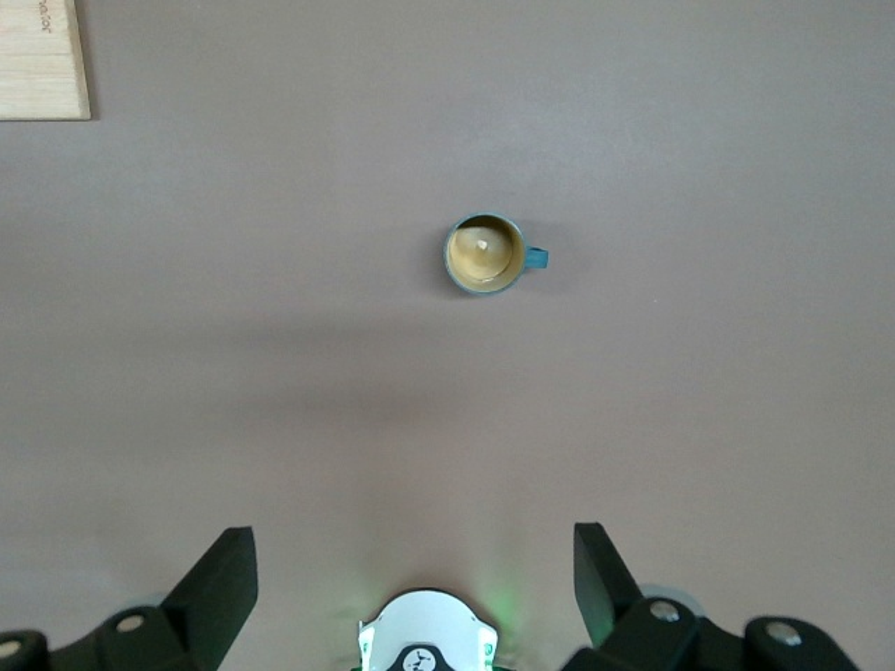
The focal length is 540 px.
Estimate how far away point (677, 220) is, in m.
0.61
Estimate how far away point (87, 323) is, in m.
0.66
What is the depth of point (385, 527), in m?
0.71
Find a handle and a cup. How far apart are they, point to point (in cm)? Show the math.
Handle: pixel (536, 257), depth ≈ 60.1 cm
Cup: pixel (490, 255), depth ≈ 61.9 cm
Offset across the image ≈ 5.0 cm
Depth offset = 61.9 − 60.1 = 1.8 cm
Distance = √(offset across the image² + depth offset²) = √(5.0² + 1.8²) = 5.3 cm
